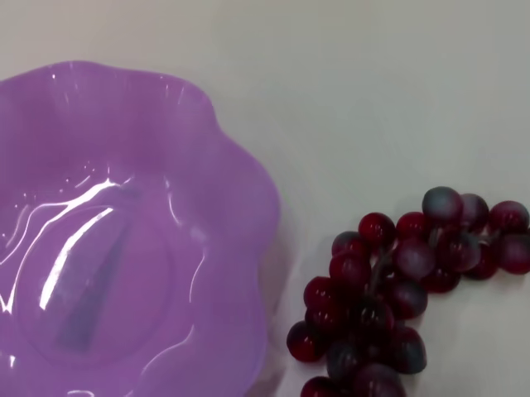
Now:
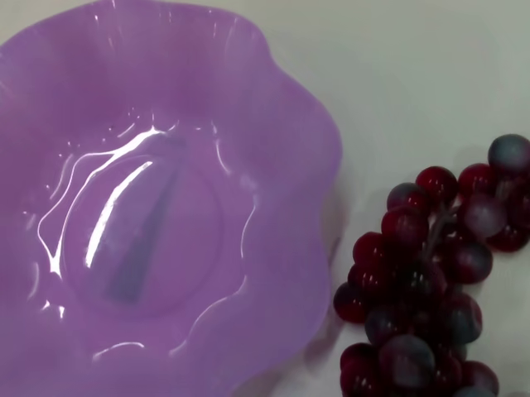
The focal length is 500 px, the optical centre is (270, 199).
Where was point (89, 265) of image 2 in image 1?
[41, 314]
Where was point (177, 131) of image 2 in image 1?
[131, 183]
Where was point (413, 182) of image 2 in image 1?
[355, 229]
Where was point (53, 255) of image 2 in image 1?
[6, 304]
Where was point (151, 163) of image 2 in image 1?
[105, 213]
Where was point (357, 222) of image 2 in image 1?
[301, 268]
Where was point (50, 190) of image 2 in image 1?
[6, 239]
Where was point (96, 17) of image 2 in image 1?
[53, 76]
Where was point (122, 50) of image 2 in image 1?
[78, 108]
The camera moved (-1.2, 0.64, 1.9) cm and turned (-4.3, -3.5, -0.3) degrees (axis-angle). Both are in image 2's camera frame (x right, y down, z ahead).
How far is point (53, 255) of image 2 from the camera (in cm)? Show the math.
Same point in image 1: (6, 304)
Lens distortion: small
Corrected for the turn = (6, 304) rotated by (4.3, 3.5, 0.3) degrees = (46, 262)
Shift in x = 46 - 53 = -7 px, too small to triangulate
Estimated depth ≈ 29.1 cm
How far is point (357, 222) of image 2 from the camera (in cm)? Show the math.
Same point in image 1: (301, 268)
Lens distortion: small
Corrected for the turn = (301, 268) rotated by (4.3, 3.5, 0.3) degrees = (331, 231)
Shift in x = 331 - 357 = -26 px
Pixels from centre = 331 - 270 = 61 px
Depth = (focal length * move right - pixels from centre * move ahead) / shift = (500 * (-1.2) - 61 * 1.9) / (-26) = (-600 - 115.9) / (-26) = -715.9 / (-26) = 27.5 cm
